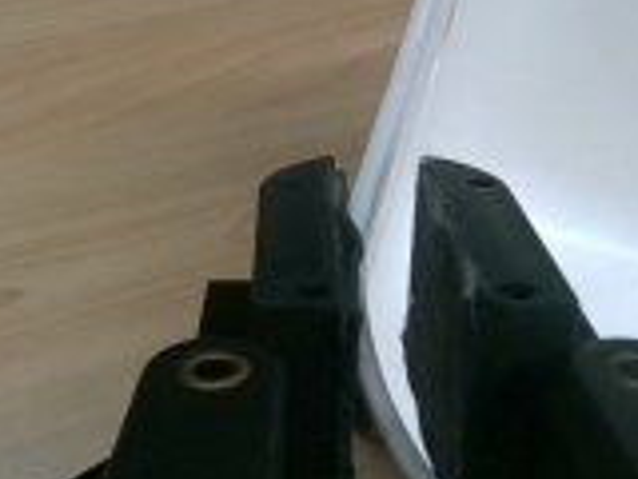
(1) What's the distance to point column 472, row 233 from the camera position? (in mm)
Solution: Roughly 88 mm
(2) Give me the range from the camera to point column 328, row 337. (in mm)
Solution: Roughly 78 mm
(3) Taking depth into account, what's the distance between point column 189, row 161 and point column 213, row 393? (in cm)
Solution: Roughly 21.9 cm
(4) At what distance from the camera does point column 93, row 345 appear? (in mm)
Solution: Roughly 240 mm
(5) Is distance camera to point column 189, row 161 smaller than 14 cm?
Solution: No
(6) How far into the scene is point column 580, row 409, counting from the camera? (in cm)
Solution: Roughly 7.0 cm
